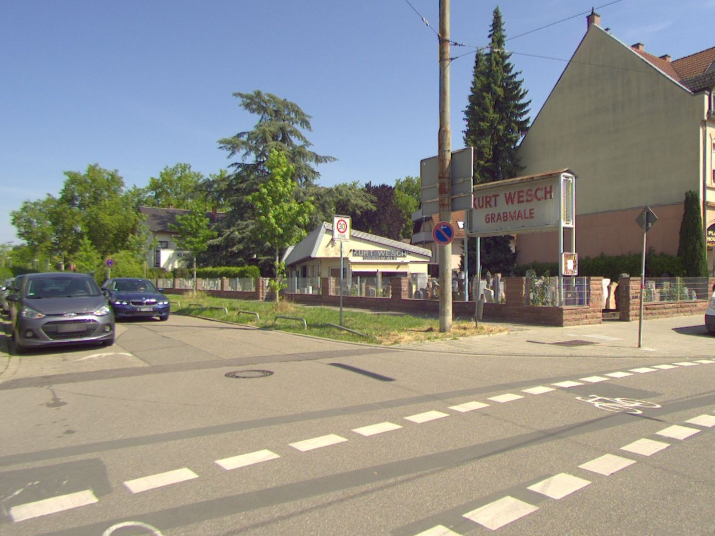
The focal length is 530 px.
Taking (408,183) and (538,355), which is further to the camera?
(408,183)

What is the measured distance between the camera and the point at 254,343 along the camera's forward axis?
457 inches

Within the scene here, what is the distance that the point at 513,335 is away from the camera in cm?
1261

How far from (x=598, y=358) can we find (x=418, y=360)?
3343mm

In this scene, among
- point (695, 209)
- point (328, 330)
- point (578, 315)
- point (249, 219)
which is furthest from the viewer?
point (695, 209)

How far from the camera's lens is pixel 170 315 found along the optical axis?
67.6ft

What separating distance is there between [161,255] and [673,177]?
57.8m

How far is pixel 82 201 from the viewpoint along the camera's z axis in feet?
270

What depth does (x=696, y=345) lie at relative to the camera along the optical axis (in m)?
11.4

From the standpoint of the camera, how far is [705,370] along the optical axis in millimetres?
8368

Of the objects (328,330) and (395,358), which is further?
(328,330)

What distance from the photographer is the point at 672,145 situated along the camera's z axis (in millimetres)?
26898

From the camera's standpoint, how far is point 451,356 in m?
9.81

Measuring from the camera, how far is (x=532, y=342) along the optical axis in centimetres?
1170

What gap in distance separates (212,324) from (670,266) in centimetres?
2143

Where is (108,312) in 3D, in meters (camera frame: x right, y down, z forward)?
(-7.93, 1.37, 17.43)

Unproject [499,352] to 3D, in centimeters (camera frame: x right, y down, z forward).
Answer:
(274, 156, 1005)

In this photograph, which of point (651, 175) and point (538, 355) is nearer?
point (538, 355)

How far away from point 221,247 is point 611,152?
45.3 m

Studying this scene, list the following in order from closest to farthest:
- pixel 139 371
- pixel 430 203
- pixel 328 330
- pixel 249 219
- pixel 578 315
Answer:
pixel 139 371, pixel 328 330, pixel 578 315, pixel 249 219, pixel 430 203

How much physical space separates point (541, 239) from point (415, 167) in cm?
2221

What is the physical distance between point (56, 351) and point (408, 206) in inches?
340

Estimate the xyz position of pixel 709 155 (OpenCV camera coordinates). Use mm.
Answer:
(17586, -5424, 25688)
